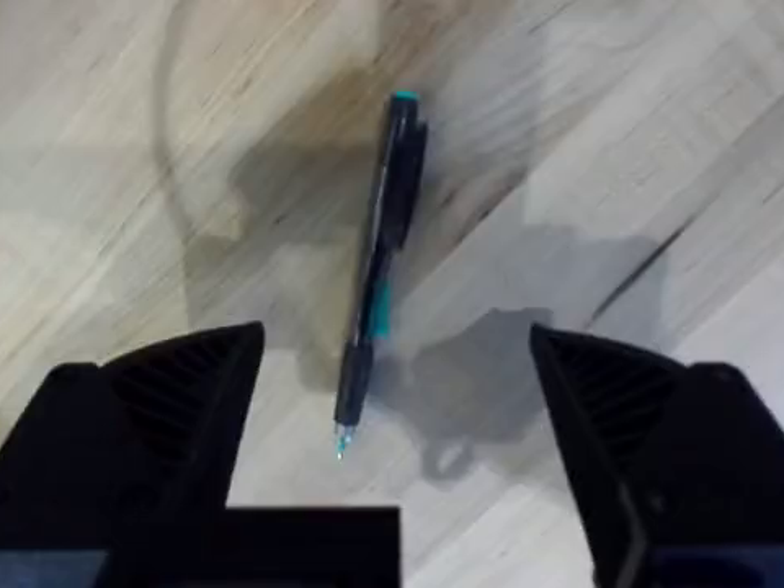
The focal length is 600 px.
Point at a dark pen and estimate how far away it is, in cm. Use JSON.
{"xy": [383, 260], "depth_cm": 22.3}
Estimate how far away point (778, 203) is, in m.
0.221
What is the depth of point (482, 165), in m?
0.220
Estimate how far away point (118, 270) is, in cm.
23.4
